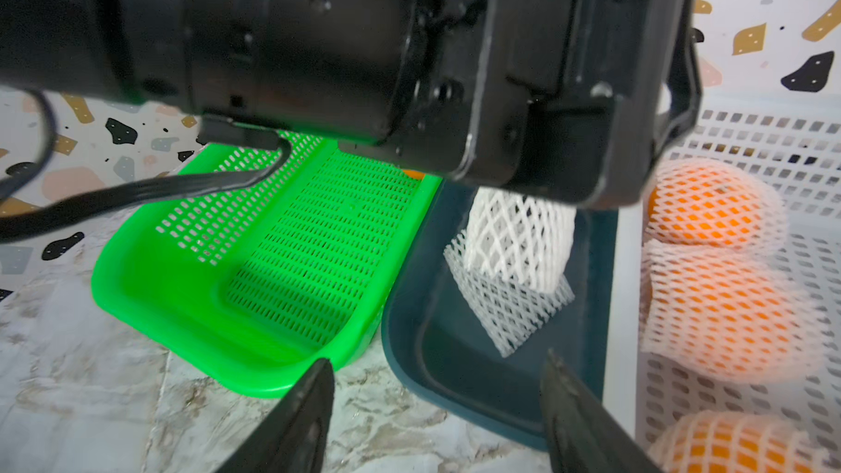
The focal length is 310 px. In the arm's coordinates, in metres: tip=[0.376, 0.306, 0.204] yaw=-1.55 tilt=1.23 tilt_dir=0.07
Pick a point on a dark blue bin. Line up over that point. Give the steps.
Dark blue bin: pixel (445, 360)
Going straight down, the gripper lands at: (476, 456)
Offset right in the image ≈ -0.021 m
Offset up in the image ≈ 0.059 m
Image right, in the arm's axes = (cos(yaw), sin(yaw)) = (cos(-1.55), sin(-1.55)) = (0.021, -1.000)
Image up, in the arm's axes = (-sin(yaw), cos(yaw)) = (1.000, 0.021)
Move = offset right * image right + offset up * image up = -0.021 * (0.021, -1.000) + 0.059 * (1.000, 0.021) = (0.059, 0.022) m
New position = tip + move = (0.376, 0.306) + (0.059, 0.022) = (0.435, 0.328) m
Distance to move = sqrt(0.059^2 + 0.022^2) = 0.063 m
Already lined up (within 0.02 m)? 0.063 >= 0.02, so no
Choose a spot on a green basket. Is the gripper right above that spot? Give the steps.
Green basket: pixel (254, 275)
Going straight down, the gripper lands at: (476, 456)
Offset right in the image ≈ -0.229 m
Offset up in the image ≈ 0.148 m
Image right, in the arm's axes = (cos(yaw), sin(yaw)) = (cos(-1.55), sin(-1.55)) = (0.021, -1.000)
Image up, in the arm's axes = (-sin(yaw), cos(yaw)) = (1.000, 0.021)
Move = offset right * image right + offset up * image up = -0.229 * (0.021, -1.000) + 0.148 * (1.000, 0.021) = (0.143, 0.232) m
New position = tip + move = (0.376, 0.306) + (0.143, 0.232) = (0.519, 0.538) m
Distance to move = sqrt(0.143^2 + 0.232^2) = 0.273 m
Lined up (within 0.02 m)? 0.273 >= 0.02, so no
